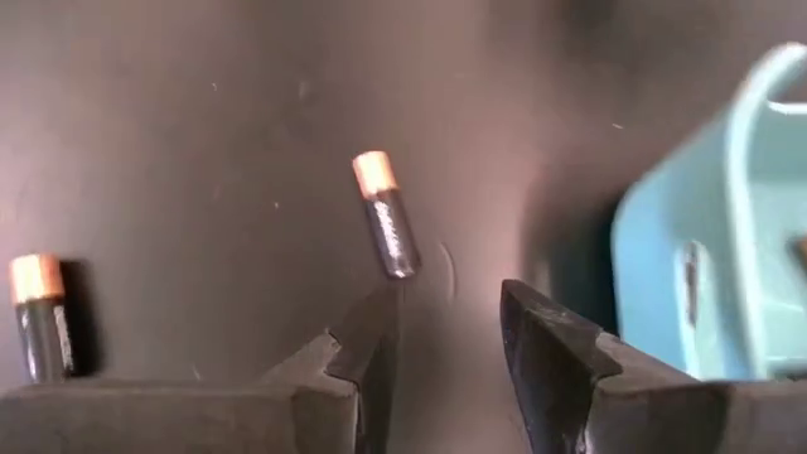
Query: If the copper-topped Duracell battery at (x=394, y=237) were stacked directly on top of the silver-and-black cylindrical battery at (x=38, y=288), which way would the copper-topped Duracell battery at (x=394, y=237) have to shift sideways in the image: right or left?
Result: left
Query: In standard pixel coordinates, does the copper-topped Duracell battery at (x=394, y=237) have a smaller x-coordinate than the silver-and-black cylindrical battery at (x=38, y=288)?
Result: no
